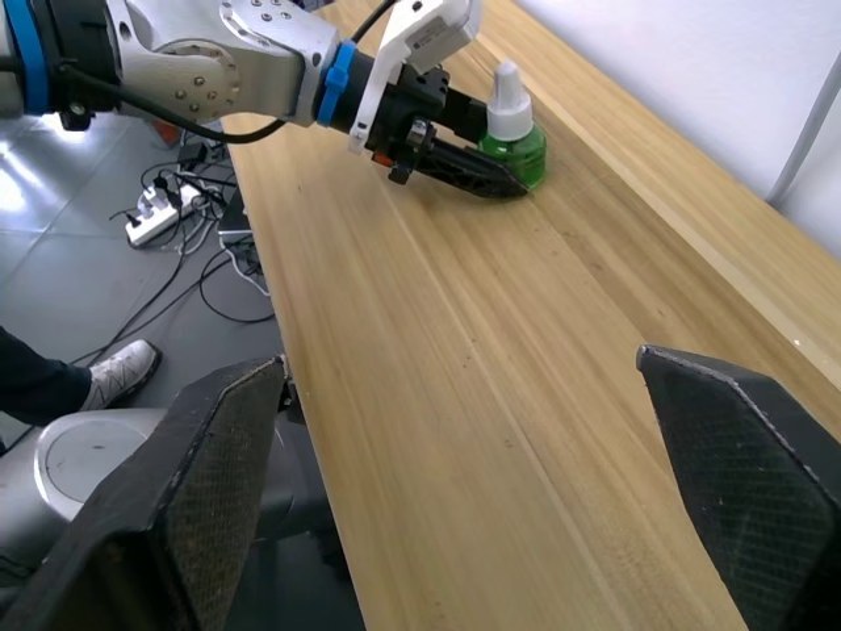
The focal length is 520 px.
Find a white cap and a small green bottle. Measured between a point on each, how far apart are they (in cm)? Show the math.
White cap: at (509, 108), depth ≈ 32.9 cm
Small green bottle: at (515, 141), depth ≈ 34.4 cm
Difference in the image plane ≈ 1.8 cm
Depth difference = 34.4 - 32.9 = 1.5 cm
Straight-line distance = √(difference in the image plane² + depth difference²) = √(1.8² + 1.5²) = 2.3 cm
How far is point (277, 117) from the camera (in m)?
0.32
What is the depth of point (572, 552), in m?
0.25
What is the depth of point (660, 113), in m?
0.40
